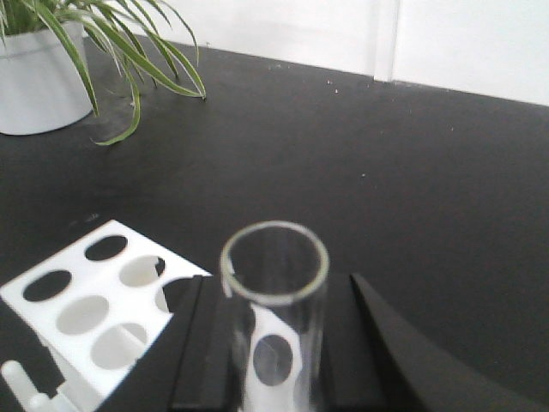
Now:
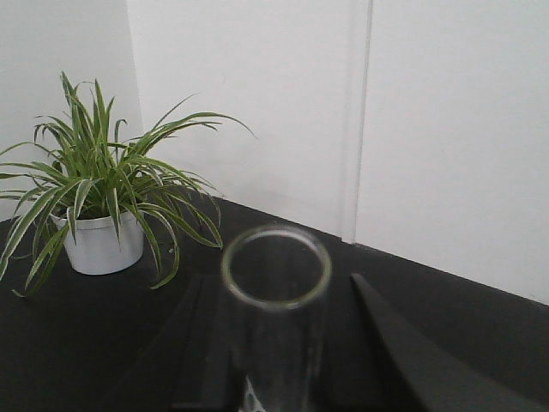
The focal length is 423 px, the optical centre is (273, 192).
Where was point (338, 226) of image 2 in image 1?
[369, 58]
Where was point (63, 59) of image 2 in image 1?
out of view
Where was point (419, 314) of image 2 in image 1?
[505, 157]
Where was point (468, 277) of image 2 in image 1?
out of view
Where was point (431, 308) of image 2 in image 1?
[520, 149]
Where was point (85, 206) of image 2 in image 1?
out of view
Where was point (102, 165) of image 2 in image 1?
out of view
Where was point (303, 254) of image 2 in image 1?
on the gripper
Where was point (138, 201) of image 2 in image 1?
[63, 14]
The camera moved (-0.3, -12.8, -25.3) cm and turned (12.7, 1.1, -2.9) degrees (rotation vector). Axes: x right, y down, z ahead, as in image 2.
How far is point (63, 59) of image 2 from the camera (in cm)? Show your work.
Same point in image 1: out of view, so can't triangulate
Estimated depth ≈ 108.2 cm
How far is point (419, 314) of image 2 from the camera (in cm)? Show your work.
Same point in image 1: (505, 157)
Lens distortion: small
With the camera's turn undone = (505, 157) rotated by (-12.7, -1.1, 2.9) degrees = (496, 263)
Disparity in x = 496 - 419 = 77 px
Pixels from centre = 496 - 273 = 223 px
Depth = (focal length · move right - pixels from centre · move ahead) / disparity = (423 · (-0.3) - 223 · (-25.3)) / 77 = (-126.9 - (-5641.9)) / 77 = 5515 / 77 = 71.6 cm
